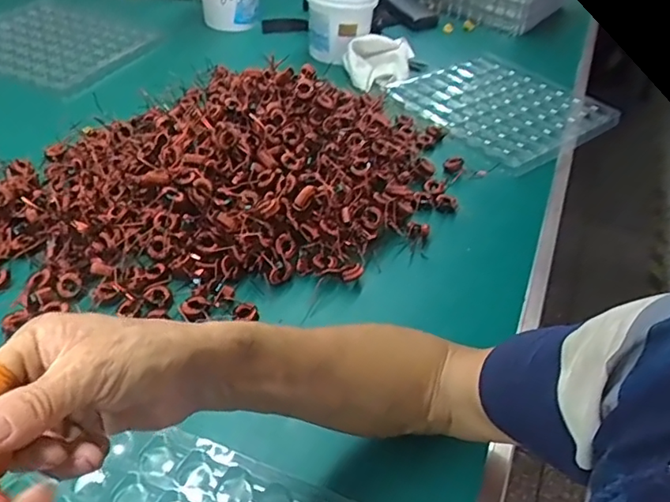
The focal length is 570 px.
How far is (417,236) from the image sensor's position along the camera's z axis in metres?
0.677

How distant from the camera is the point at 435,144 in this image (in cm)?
83.8

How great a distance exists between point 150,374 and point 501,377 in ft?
0.698

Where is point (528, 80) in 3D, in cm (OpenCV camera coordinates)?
(34.5, -30.4, 102.1)

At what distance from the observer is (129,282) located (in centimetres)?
57.5

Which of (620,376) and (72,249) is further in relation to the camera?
(72,249)

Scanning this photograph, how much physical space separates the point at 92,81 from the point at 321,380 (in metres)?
0.722

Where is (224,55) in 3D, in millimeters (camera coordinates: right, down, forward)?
(-233, -413, 1212)

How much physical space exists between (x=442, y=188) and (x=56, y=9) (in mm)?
822

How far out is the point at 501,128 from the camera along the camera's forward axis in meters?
0.894

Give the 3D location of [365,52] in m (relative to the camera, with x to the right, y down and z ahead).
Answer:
(0.054, -0.351, 1.014)

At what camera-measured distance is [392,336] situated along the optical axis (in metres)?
0.433

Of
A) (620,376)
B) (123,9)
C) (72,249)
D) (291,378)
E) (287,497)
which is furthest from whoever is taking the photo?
(123,9)

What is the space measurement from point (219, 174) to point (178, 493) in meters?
0.348

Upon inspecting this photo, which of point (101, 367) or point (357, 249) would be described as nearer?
point (101, 367)

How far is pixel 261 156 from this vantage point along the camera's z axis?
658 millimetres

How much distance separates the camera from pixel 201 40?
3.994 feet

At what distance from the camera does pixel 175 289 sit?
580mm

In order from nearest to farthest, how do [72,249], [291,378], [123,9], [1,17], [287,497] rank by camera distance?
1. [291,378]
2. [287,497]
3. [72,249]
4. [1,17]
5. [123,9]

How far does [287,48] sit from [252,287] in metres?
0.664

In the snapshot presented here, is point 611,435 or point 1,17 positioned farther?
point 1,17

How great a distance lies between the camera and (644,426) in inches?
10.62
